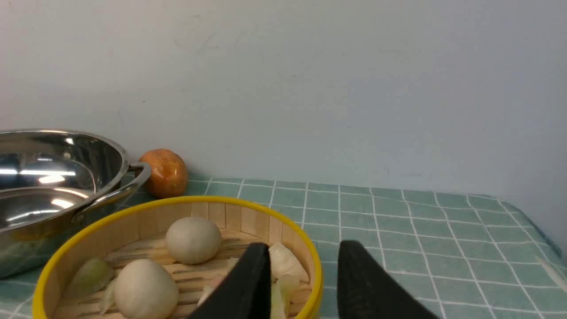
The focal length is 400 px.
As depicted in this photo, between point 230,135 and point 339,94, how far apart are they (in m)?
0.16

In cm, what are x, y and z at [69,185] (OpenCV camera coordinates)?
(-26.9, 2.8, 50.2)

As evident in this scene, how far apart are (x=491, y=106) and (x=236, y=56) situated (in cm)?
31.5

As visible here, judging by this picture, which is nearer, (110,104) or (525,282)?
(525,282)

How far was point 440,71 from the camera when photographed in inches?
18.64

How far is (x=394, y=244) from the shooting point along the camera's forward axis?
0.43m

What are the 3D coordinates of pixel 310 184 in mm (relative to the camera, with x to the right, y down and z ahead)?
(35, 28, 552)

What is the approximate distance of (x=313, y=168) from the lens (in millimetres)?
546

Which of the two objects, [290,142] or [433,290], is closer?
[433,290]

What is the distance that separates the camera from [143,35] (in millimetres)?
499

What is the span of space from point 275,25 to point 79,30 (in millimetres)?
246

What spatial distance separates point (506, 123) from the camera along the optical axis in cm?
49.1

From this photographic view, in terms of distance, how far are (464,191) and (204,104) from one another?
363mm

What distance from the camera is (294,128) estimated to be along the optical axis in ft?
1.74

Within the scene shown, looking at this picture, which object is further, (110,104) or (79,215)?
(110,104)

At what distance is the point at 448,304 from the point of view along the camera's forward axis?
35.3 centimetres

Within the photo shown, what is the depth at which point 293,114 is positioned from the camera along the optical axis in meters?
0.52

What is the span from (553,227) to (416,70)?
294 mm

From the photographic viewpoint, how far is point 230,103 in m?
0.53

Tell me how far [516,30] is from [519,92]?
72 mm

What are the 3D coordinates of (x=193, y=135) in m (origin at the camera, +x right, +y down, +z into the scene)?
(-0.128, -0.039, 0.558)
